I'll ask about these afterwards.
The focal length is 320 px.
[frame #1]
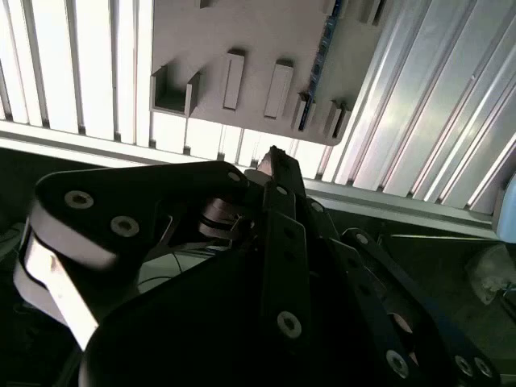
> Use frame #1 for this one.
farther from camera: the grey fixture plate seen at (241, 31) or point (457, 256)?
Point (457, 256) sits farther back.
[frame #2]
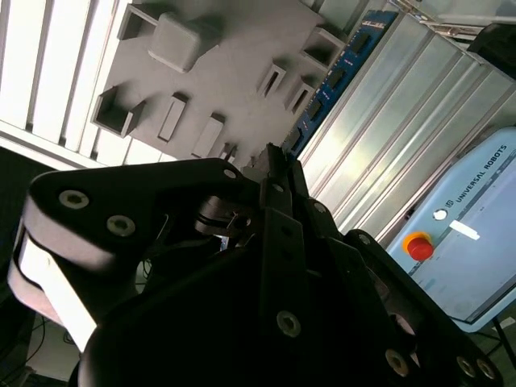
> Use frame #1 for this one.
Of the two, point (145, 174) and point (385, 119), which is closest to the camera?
Pretty sure it's point (145, 174).
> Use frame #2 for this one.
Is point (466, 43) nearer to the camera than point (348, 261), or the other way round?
Point (348, 261), it seems.
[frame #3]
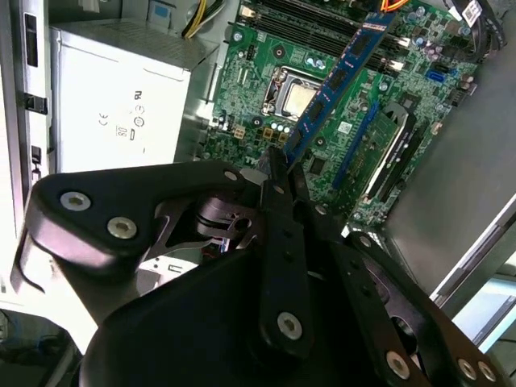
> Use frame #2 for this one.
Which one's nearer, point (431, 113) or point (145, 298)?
Point (145, 298) is closer.
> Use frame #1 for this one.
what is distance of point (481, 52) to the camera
Roughly 30.3 cm.
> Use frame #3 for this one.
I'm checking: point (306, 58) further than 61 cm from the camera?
No
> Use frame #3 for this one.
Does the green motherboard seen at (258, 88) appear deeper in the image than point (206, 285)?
Yes
